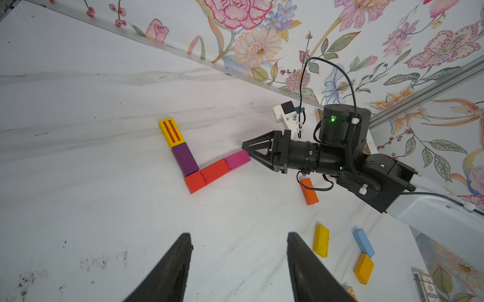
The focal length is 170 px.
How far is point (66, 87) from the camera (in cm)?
30.0
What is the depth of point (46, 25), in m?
0.328
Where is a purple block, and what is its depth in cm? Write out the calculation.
Location: (182, 153)
Edge pixels: (178, 144), (192, 173)
Span in the image = sqrt((192 - 178)^2 + (173 - 144)^2) = 32 px
Physical span ≈ 5.9 cm
Distance = focal length * physical span / span in the image = 170 * 5.9 / 32 = 31.3 cm
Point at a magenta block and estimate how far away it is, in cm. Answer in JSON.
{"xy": [239, 158], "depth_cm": 37.7}
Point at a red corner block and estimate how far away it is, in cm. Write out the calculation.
Location: (195, 183)
Edge pixels: (187, 186), (203, 177)
Span in the image = sqrt((203 - 187)^2 + (186 - 177)^2) = 18 px
Physical span ≈ 3.2 cm
Distance = focal length * physical span / span in the image = 170 * 3.2 / 18 = 30.2 cm
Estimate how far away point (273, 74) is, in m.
0.568
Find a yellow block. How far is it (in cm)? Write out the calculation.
Location: (363, 268)
Edge pixels: (359, 280), (369, 257)
Span in the image = sqrt((369 - 359)^2 + (280 - 257)^2) = 25 px
Physical span ≈ 6.1 cm
Distance = focal length * physical span / span in the image = 170 * 6.1 / 25 = 41.5 cm
